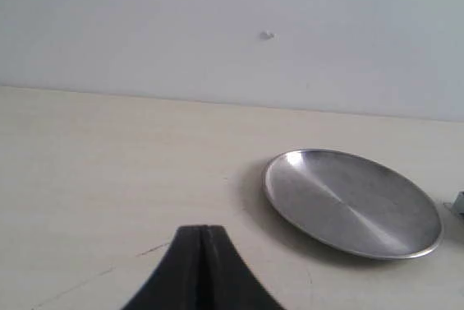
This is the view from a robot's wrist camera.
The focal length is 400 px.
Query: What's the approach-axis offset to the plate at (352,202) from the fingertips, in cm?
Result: It's 32.3 cm.
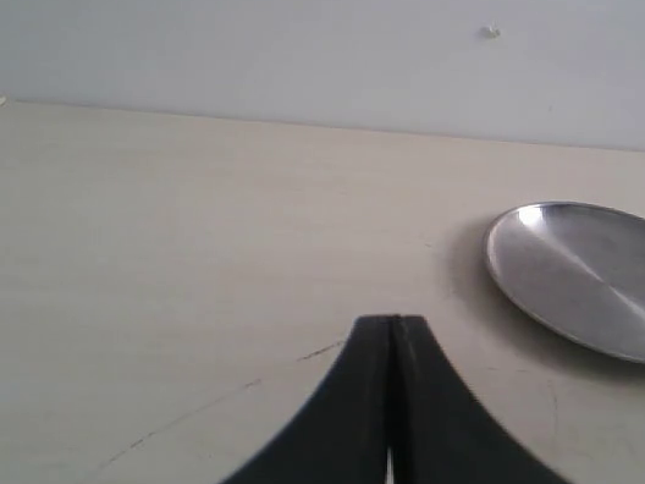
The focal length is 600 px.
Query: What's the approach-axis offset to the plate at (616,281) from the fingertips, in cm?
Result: It's 32.3 cm.
